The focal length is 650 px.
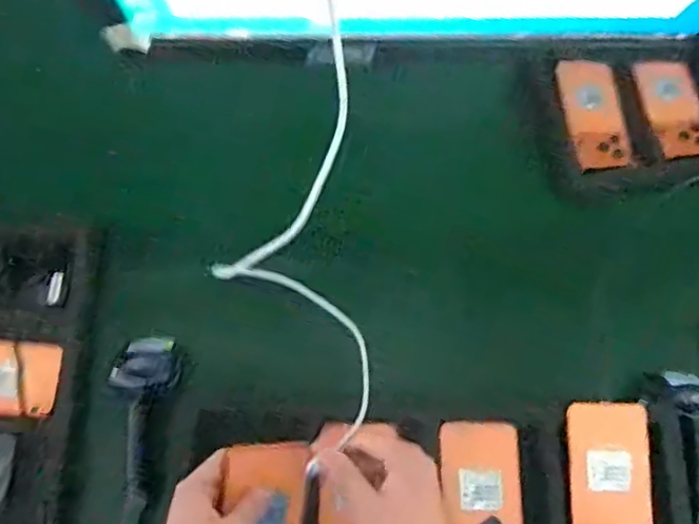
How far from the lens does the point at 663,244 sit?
2.767 feet

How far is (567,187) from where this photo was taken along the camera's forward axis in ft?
2.831

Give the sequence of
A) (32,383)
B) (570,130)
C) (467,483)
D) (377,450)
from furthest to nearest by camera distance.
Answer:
(570,130), (32,383), (467,483), (377,450)

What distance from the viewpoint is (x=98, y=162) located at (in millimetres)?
762

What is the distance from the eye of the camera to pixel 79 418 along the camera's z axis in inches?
29.35

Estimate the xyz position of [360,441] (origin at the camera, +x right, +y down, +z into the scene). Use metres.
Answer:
(0.008, 0.140, 0.531)

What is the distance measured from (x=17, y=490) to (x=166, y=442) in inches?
6.82

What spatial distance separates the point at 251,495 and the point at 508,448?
25.4 cm

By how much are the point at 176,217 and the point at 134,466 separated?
27.0 cm

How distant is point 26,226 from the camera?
75.3cm

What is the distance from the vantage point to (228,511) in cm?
54.8

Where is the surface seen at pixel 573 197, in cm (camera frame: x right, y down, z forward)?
(29.7, -8.7, 86.4)

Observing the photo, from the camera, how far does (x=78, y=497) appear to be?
2.370 feet

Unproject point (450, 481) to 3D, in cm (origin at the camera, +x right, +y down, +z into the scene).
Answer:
(9.7, 20.9, 65.1)

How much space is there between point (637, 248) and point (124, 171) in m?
0.647

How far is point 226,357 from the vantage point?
70.4 centimetres

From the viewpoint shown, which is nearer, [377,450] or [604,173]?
[377,450]

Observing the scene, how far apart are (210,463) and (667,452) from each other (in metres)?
0.438

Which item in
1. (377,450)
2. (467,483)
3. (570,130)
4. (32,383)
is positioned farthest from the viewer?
(570,130)

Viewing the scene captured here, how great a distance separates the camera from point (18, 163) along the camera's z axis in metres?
0.745

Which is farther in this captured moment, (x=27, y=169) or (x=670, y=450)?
(x=27, y=169)

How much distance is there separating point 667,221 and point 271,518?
0.616 m

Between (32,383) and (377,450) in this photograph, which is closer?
(377,450)
